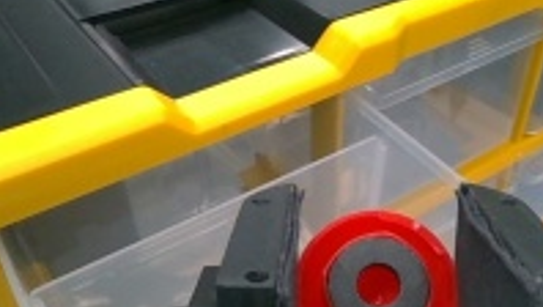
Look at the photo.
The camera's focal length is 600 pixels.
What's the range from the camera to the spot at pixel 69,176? It's about 159 mm away.
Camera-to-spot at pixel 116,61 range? 187 mm.
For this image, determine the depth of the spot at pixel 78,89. That's 175 mm.
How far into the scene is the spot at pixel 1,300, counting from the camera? It's about 165 mm away.
